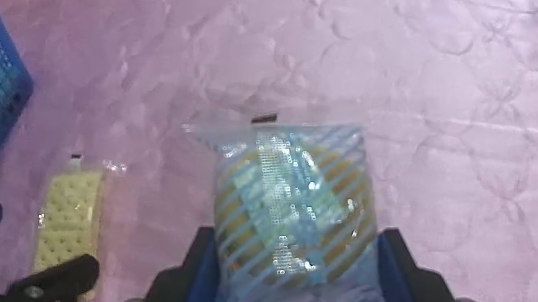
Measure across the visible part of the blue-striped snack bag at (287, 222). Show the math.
Physical size ≈ 5.5 cm
Edge pixels: (215, 229), (375, 214)
Apparent size = √((375 − 215)² + (229 − 214)²) = 161 px
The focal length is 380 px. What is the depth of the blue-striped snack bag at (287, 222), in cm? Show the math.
Distance from the camera = focal length × physical size ÷ apparent size = 380 × 5.5 ÷ 161 = 13.0 cm
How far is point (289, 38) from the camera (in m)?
0.278
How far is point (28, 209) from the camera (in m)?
0.210
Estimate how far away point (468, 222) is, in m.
0.192
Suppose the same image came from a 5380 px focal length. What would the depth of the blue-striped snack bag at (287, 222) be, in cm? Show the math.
Distance from the camera = focal length × physical size ÷ apparent size = 5380 × 5.5 ÷ 161 = 183.8 cm
